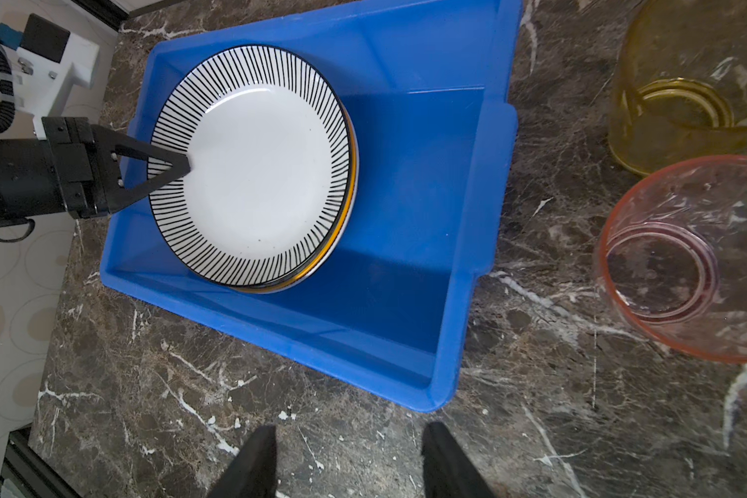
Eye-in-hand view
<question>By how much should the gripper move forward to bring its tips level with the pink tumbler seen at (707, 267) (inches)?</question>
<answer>Roughly 4.6 in.</answer>
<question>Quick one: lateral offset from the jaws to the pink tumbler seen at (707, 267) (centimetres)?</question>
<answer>My estimate is 22.5 cm to the right.</answer>
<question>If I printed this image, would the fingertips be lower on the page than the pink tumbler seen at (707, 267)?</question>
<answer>Yes.</answer>
